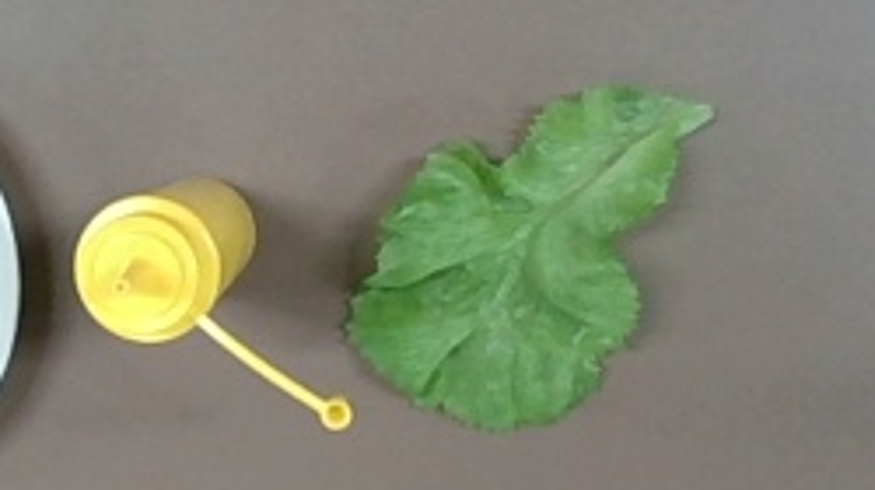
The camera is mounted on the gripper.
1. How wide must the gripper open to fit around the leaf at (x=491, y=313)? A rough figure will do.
About 103 mm, judging by the image.
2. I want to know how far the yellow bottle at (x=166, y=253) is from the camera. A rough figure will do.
Close to 433 mm.
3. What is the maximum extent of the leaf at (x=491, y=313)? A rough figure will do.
146 mm, roughly.
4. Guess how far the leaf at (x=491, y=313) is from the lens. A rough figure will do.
About 578 mm.
